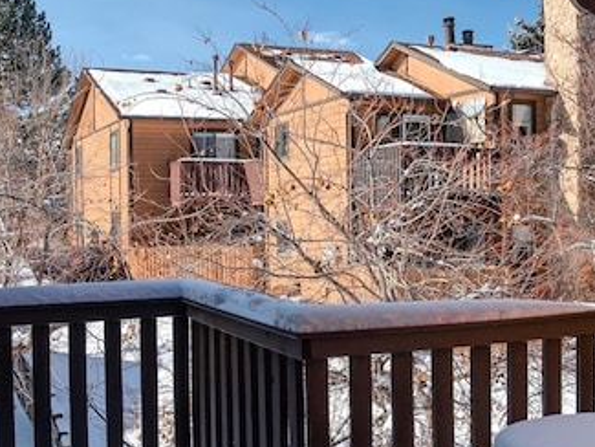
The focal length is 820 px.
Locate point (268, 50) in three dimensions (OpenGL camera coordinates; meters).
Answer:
(-0.34, 2.07, -9.98)

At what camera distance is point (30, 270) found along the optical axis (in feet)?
33.1

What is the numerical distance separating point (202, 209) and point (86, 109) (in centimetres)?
1126

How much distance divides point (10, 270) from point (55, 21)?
15732 millimetres

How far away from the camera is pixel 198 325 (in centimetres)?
366

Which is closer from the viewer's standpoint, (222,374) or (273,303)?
(273,303)

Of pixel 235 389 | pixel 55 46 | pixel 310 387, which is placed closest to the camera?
pixel 310 387

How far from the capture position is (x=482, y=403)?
9.34 feet

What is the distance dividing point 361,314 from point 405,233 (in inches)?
234

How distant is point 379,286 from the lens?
8.24 metres

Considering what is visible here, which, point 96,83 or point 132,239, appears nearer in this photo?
point 132,239

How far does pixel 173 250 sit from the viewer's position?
1033 cm

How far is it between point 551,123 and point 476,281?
4.58 meters

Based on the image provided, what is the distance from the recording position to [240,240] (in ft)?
31.6

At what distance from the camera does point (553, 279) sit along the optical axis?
9295 mm

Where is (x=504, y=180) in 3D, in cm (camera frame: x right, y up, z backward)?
(243, 50, -947)

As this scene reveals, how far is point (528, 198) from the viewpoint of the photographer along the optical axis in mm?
10059

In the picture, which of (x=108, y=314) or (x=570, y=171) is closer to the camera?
(x=108, y=314)

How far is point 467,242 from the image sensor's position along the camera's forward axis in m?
9.49

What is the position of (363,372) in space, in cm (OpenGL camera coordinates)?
(22, -49, -266)

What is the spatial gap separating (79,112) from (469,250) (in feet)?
46.8

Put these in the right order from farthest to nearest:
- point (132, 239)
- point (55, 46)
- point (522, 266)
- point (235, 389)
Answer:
point (55, 46), point (132, 239), point (522, 266), point (235, 389)

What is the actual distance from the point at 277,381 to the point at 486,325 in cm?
75
